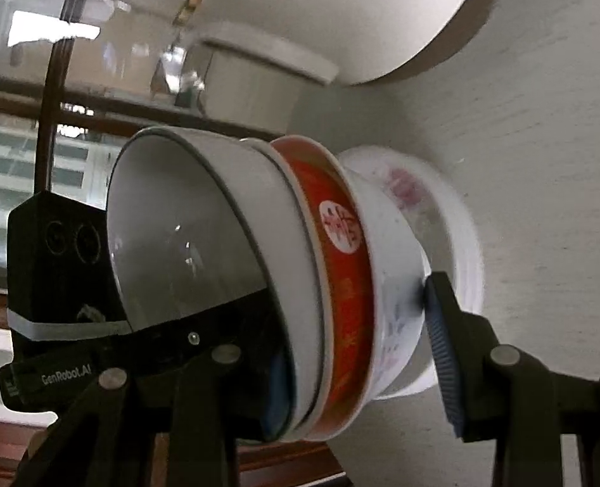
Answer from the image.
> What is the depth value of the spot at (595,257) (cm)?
11.1 centimetres
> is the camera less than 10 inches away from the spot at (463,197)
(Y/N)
Y
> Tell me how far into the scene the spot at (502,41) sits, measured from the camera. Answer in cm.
15.3 centimetres
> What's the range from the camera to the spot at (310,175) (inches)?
4.1 inches
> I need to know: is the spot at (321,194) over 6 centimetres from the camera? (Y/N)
Y
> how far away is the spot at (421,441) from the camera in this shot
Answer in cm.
17.1 centimetres
